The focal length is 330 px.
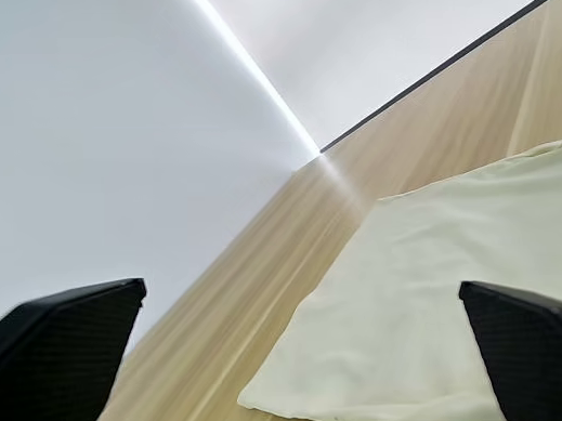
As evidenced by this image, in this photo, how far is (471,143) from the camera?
368 mm

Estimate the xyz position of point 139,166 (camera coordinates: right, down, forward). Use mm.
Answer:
(-310, -94, 755)

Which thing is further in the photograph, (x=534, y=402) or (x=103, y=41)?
(x=103, y=41)

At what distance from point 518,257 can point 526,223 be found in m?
0.031

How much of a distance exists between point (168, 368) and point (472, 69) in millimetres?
677

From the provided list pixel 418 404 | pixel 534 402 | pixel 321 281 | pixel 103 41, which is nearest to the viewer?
pixel 534 402

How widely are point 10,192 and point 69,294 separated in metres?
0.706

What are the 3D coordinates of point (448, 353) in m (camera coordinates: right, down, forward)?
(0.097, 0.082, 0.177)

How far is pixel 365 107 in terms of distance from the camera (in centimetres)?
94.6

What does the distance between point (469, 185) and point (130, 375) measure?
1.865 ft

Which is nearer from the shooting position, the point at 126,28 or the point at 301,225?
the point at 301,225

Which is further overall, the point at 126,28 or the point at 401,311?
the point at 126,28

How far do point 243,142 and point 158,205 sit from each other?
296mm

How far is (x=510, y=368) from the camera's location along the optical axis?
0.068m

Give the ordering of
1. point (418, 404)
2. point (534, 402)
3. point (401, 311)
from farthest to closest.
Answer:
point (401, 311) → point (418, 404) → point (534, 402)

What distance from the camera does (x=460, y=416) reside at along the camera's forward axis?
0.145 metres

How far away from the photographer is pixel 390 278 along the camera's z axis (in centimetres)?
26.8

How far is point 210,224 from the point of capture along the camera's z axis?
2.666 feet

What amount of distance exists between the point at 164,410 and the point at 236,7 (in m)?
0.976

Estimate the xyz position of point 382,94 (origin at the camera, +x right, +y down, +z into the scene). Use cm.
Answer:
(27.2, -30.5, 90.8)

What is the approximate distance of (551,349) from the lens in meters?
0.056

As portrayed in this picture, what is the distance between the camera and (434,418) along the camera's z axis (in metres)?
0.152

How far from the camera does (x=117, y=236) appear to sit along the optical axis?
694mm
